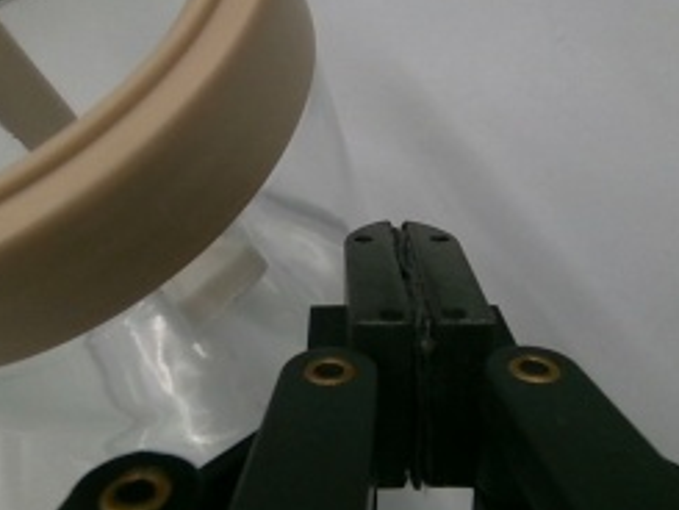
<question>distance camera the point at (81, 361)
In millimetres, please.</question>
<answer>151</answer>
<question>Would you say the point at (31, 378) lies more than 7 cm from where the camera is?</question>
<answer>yep</answer>
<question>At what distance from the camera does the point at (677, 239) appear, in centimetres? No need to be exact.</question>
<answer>14</answer>
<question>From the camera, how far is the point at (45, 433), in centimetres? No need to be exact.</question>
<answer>15</answer>
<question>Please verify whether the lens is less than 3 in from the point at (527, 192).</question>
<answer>nope</answer>
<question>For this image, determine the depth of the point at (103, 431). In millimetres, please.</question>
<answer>134</answer>
